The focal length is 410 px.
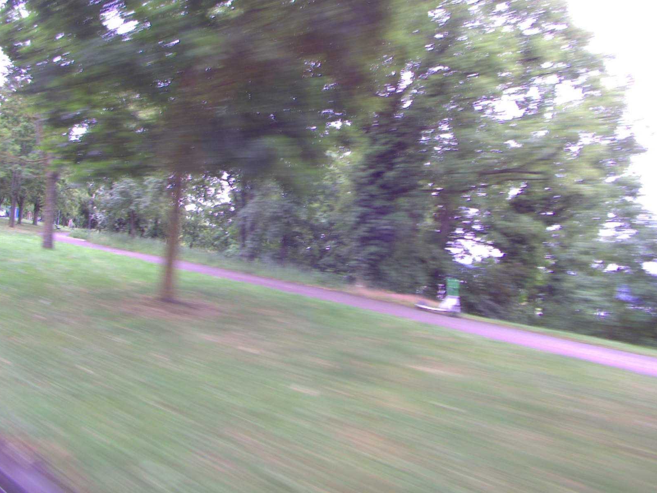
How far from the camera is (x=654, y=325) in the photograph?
1522 cm

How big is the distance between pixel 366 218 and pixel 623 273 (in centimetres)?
862

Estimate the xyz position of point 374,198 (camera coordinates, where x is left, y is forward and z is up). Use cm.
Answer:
(-164, 1464, 165)

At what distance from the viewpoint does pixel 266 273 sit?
57.4 feet

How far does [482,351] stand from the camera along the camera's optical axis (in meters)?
6.58

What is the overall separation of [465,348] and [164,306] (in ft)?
16.3

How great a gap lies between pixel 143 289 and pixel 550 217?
69.5ft

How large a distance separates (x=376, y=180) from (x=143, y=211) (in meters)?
16.2

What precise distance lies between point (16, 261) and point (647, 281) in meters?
19.4

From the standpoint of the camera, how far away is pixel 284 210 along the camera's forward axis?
769 inches

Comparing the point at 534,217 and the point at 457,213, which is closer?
the point at 457,213

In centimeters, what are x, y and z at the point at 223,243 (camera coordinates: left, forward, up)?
(1200, 4562, 26)

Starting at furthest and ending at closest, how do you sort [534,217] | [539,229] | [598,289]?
[534,217] → [539,229] → [598,289]

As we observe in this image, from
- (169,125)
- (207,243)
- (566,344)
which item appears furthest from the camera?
(207,243)

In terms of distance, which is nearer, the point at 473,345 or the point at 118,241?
the point at 473,345

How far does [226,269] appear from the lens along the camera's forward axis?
1887 cm

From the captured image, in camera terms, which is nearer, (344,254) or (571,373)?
(571,373)

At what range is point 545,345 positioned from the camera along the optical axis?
9071 mm

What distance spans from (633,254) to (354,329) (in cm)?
1142

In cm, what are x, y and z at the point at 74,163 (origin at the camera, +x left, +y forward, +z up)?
(460, 720, 145)

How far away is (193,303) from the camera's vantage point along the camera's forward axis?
23.4ft

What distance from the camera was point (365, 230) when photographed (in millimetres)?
14555

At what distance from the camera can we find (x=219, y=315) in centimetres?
657
